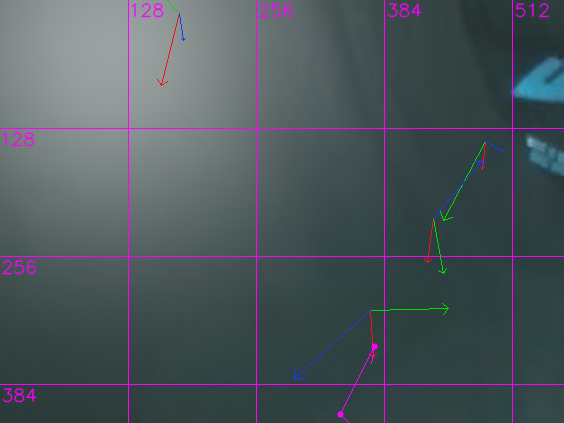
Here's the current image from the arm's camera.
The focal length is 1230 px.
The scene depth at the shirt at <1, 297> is 0.227m.
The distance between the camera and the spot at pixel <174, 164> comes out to 0.247m.
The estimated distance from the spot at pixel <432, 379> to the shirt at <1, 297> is 0.113m.
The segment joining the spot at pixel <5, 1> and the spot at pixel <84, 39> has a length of 0.017m.
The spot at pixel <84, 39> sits 0.233m from the camera.
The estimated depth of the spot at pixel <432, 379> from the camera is 0.295m.
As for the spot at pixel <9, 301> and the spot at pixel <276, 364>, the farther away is the spot at pixel <276, 364>.
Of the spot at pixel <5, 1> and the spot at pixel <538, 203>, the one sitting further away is the spot at pixel <538, 203>.
